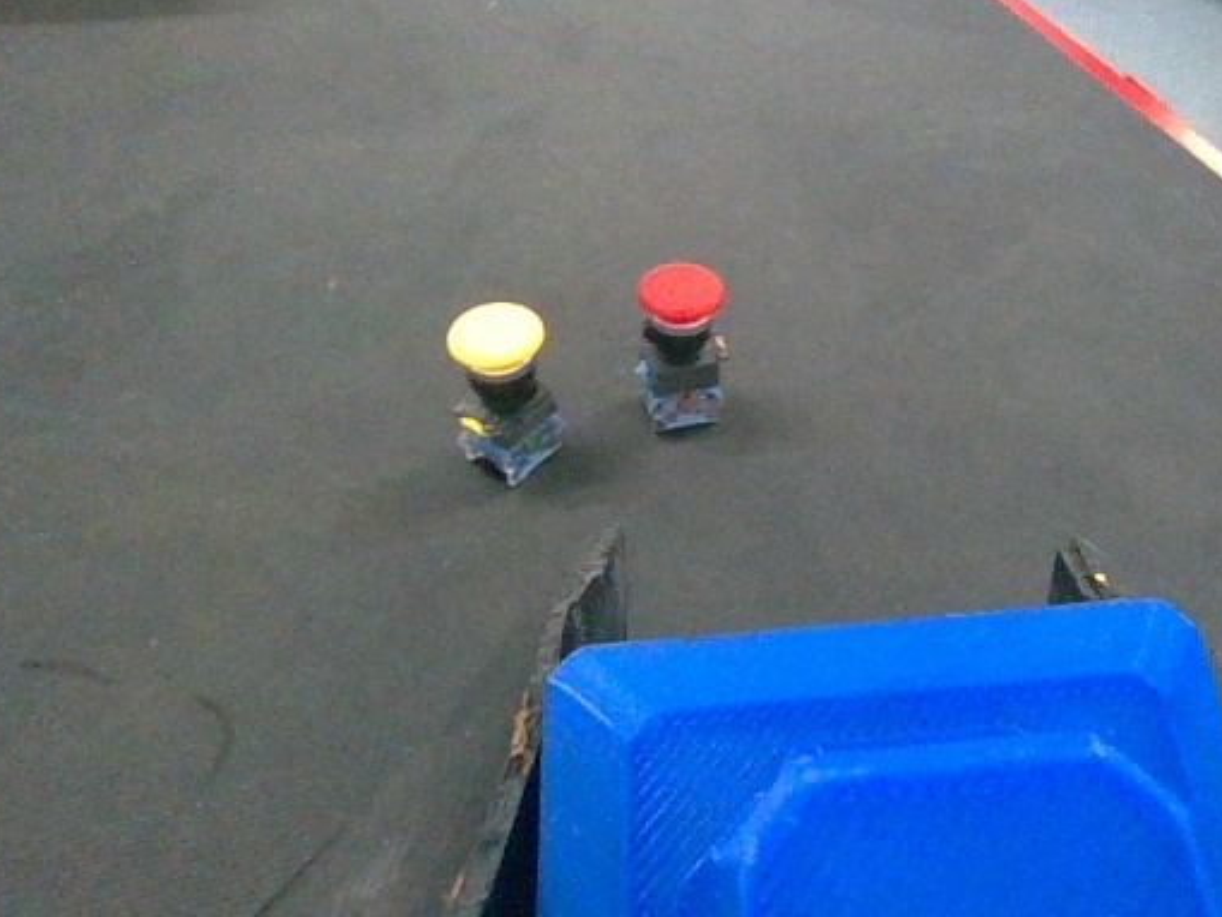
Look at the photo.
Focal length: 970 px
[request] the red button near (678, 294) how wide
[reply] roughly 3.7 centimeters
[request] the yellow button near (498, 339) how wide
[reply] roughly 3.9 centimeters
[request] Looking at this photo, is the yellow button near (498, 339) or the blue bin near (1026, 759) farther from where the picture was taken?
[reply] the yellow button
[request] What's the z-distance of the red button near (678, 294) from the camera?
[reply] roughly 43.2 centimeters
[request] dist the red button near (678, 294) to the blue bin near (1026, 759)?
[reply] roughly 37.9 centimeters
